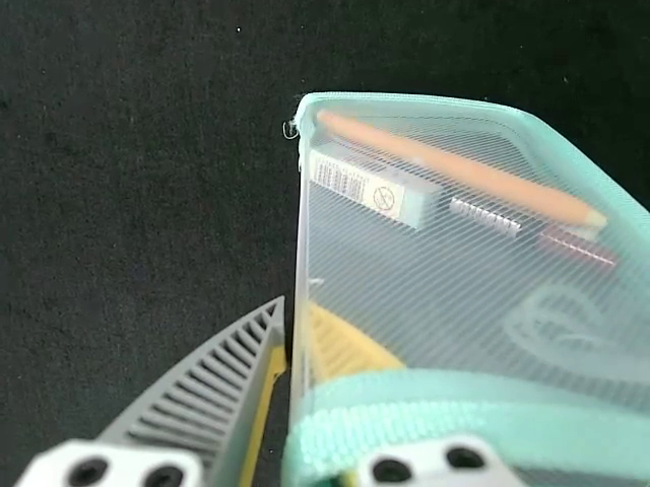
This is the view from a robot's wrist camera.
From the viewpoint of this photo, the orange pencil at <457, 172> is 7.8 in away.
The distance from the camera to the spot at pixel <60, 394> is 10.6 in.
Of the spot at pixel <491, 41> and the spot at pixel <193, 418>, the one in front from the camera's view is the spot at pixel <193, 418>.
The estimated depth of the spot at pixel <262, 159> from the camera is 9.4 in.
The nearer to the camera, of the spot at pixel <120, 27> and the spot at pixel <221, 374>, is the spot at pixel <221, 374>.
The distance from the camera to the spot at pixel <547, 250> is 7.1 in.
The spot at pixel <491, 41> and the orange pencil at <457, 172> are 3.1 in apart.
